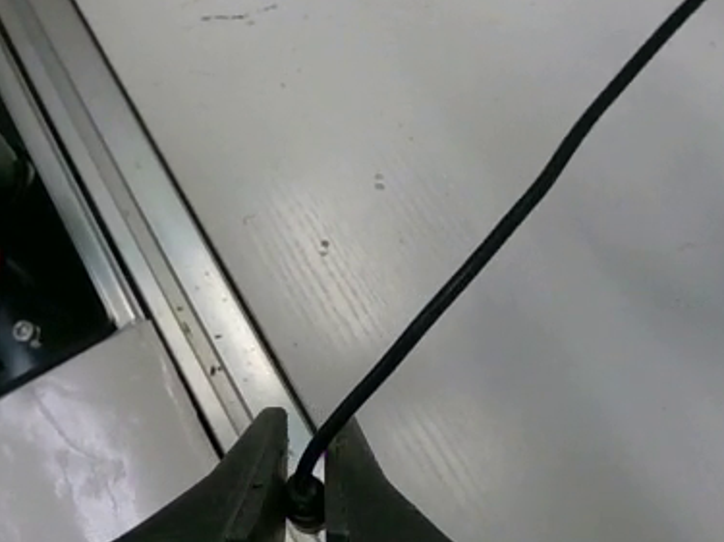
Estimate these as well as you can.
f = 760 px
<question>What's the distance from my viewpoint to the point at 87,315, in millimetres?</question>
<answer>The camera is 343 mm from the point at 87,315.</answer>
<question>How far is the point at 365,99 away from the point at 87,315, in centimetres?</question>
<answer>~17.0 cm</answer>
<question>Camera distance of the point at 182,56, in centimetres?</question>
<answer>Somewhere near 39.9 cm.</answer>
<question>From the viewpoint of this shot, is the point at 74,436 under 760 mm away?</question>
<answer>Yes</answer>
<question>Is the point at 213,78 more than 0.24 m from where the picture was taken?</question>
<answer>Yes</answer>
